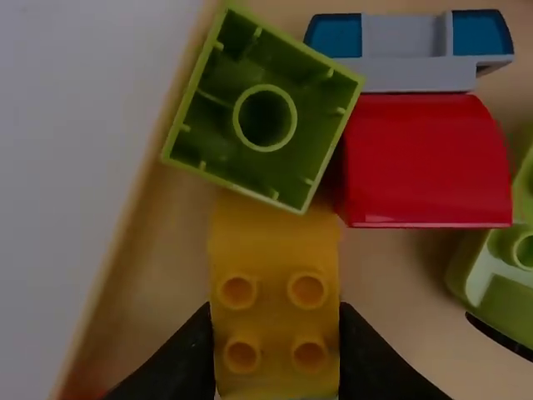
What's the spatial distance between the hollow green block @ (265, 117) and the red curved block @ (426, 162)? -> about 1.4 inches
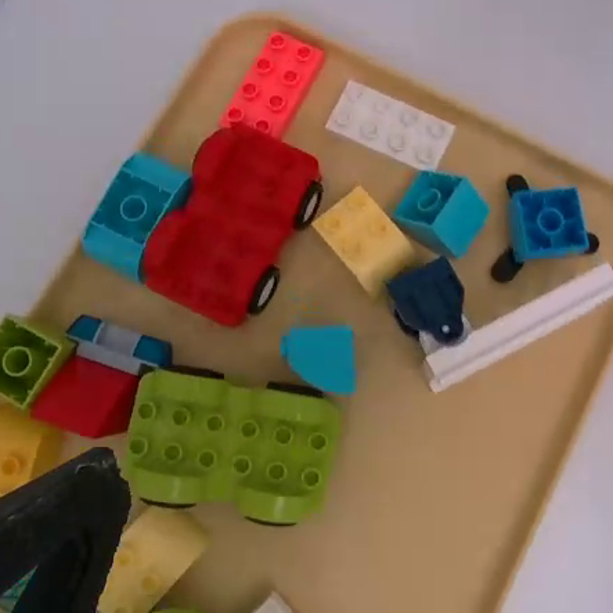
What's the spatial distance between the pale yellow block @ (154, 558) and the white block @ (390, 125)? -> about 9.5 inches
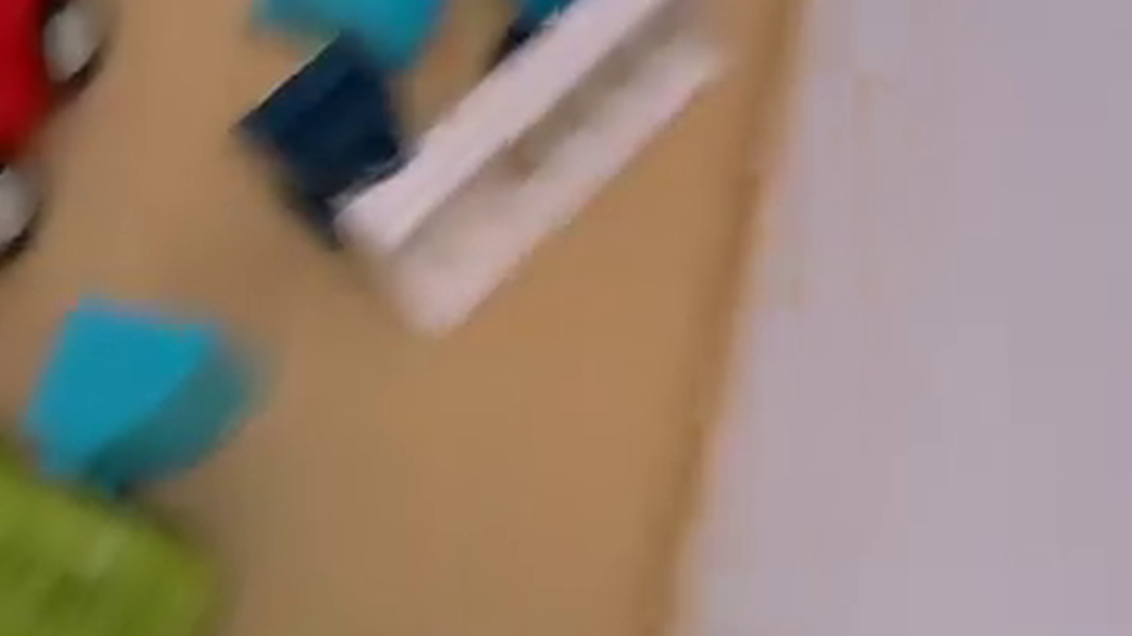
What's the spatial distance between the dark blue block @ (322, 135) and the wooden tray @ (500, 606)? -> about 4.2 inches
